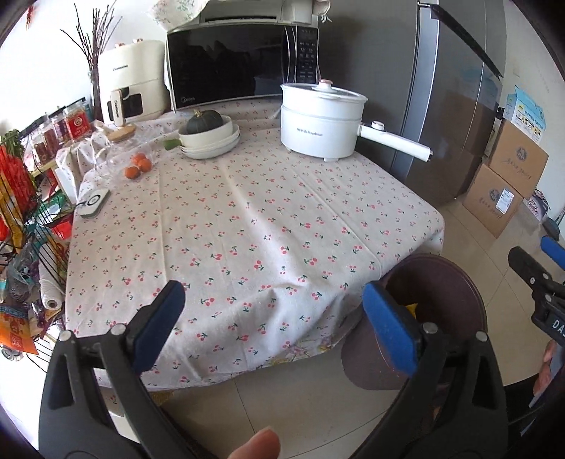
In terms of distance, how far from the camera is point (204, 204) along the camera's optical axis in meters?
0.404

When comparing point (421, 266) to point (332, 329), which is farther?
point (421, 266)

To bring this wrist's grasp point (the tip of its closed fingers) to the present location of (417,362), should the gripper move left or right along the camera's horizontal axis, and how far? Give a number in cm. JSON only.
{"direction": "right", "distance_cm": 5.1}

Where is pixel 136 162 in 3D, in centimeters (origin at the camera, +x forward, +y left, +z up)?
(50.7, 38.4, 16.9)

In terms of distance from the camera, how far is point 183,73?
45.1cm

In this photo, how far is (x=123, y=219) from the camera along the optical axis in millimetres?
366

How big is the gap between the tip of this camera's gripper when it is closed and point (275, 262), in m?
0.174

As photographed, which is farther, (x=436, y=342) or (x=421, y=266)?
(x=421, y=266)

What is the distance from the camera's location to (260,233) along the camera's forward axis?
1.135 feet

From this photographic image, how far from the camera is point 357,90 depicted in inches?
24.96

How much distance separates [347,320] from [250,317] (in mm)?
216

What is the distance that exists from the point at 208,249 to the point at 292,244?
130 millimetres

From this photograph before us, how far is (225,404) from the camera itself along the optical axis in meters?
0.374

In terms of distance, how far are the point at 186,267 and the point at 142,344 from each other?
0.250m

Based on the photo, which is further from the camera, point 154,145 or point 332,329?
point 154,145

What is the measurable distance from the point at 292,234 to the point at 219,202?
16.4 cm

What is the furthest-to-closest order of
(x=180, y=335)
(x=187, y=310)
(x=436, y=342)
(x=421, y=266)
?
1. (x=421, y=266)
2. (x=187, y=310)
3. (x=180, y=335)
4. (x=436, y=342)

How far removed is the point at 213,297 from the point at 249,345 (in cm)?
8.0

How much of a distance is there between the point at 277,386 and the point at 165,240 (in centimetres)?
42.2

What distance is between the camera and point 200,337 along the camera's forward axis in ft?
0.718

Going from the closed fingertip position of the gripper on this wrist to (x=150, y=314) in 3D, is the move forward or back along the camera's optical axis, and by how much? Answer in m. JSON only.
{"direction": "back", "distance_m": 0.055}

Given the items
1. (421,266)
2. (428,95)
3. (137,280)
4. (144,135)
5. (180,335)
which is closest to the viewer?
(180,335)

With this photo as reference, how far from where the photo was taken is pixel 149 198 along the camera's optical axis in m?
0.415

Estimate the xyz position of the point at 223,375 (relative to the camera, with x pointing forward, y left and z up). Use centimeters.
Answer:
(24.5, 7.1, -21.6)

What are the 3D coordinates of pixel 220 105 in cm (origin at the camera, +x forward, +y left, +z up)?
(58.3, 16.2, 35.9)

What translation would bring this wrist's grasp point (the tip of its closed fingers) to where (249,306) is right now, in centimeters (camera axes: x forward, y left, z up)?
(11.6, 2.8, -6.6)

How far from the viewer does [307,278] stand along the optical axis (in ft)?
0.880
